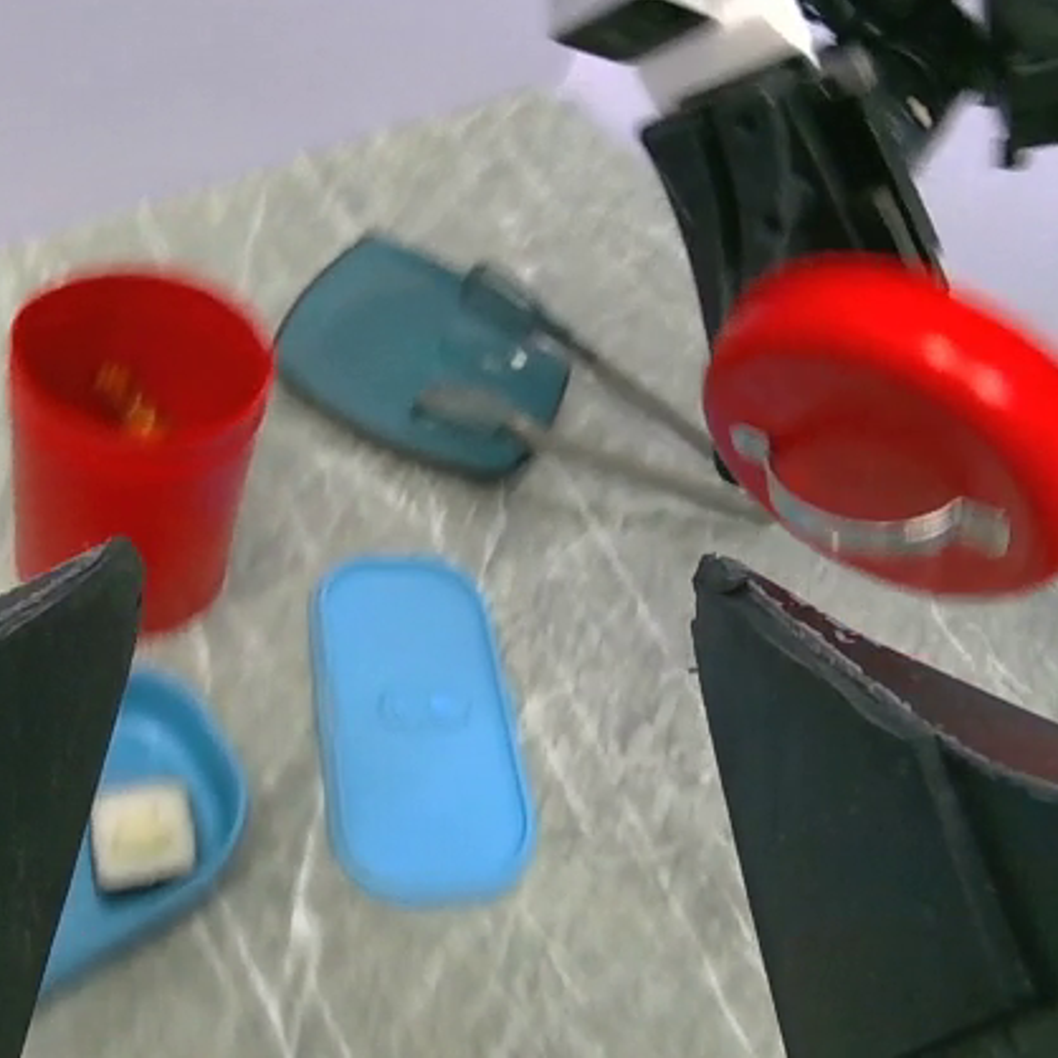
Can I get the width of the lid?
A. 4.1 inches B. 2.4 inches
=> A.
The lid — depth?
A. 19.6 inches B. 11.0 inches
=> A.
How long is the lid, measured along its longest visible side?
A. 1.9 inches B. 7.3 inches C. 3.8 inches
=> B.
